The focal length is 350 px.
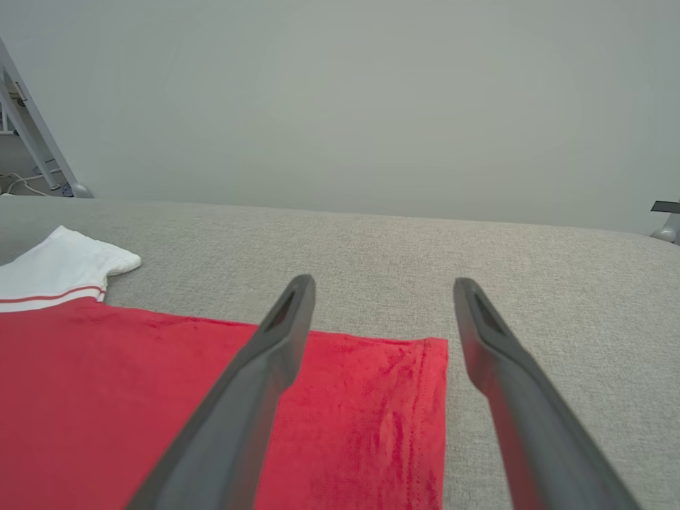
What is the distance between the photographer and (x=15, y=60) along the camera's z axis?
0.645 meters

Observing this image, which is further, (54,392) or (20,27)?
(20,27)

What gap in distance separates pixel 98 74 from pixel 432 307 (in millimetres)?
702

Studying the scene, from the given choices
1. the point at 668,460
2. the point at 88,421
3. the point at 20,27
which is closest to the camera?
the point at 668,460

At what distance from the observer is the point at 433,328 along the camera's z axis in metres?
0.259

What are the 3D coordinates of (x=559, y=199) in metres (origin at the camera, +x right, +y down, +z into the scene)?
(0.378, -0.096, 0.565)

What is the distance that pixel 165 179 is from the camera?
0.740 meters

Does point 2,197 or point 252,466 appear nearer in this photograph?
point 252,466

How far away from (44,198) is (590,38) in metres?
0.768

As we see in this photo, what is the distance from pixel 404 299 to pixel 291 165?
17.21 inches

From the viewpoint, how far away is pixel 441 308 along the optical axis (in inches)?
10.84

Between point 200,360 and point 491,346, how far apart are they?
220 mm

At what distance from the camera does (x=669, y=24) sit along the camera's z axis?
0.384 m

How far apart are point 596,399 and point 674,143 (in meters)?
0.501

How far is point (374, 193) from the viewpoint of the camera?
25.30 inches

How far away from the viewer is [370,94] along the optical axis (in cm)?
53.4

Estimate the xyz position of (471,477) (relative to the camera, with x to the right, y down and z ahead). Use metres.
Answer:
(0.070, 0.120, 0.180)

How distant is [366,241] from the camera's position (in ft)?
1.189

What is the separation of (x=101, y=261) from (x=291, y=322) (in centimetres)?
33.0

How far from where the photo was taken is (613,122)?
472mm

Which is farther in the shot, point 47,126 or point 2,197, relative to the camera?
point 47,126

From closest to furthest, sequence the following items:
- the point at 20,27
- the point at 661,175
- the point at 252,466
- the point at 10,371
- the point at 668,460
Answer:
the point at 252,466
the point at 668,460
the point at 10,371
the point at 661,175
the point at 20,27

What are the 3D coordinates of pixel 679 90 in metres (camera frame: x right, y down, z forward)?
(0.469, -0.229, 0.424)
